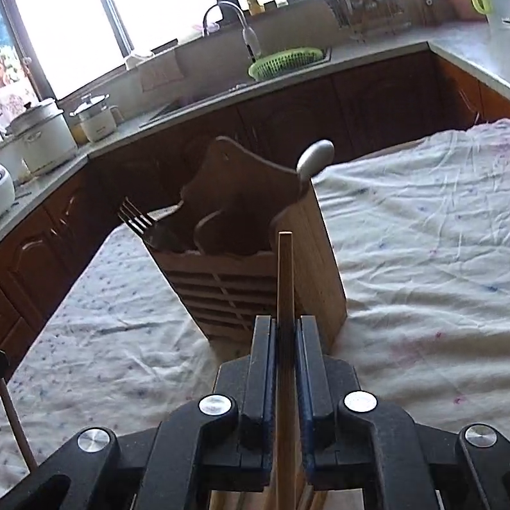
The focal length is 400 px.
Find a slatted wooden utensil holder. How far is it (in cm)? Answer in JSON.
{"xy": [241, 197], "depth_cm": 33.9}
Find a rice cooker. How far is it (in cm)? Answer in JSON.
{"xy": [42, 130], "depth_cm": 146.6}
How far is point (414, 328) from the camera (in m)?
0.31
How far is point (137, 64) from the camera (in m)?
1.87
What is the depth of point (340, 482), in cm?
6.6
